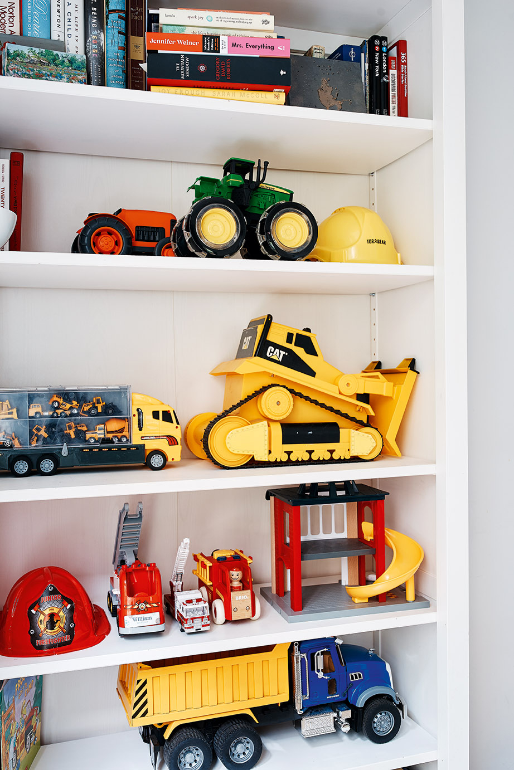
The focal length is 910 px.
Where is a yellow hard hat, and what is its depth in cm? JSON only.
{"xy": [354, 238], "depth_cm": 161.0}
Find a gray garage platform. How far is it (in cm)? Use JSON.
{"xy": [338, 603], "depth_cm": 158.8}
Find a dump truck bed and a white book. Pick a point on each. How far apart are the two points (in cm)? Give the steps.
Dump truck bed: at (203, 687), depth ~ 151.3 cm
White book: at (216, 18), depth ~ 146.6 cm
Difference in the image plane ~ 109.8 cm
Depth difference = 151.3 - 146.6 = 4.7 cm
Distance = sqrt(difference in the image plane**2 + depth difference**2) = sqrt(109.8**2 + 4.7**2) = 109.9 cm
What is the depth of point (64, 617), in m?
1.452
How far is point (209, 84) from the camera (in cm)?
146.3
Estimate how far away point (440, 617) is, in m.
1.547
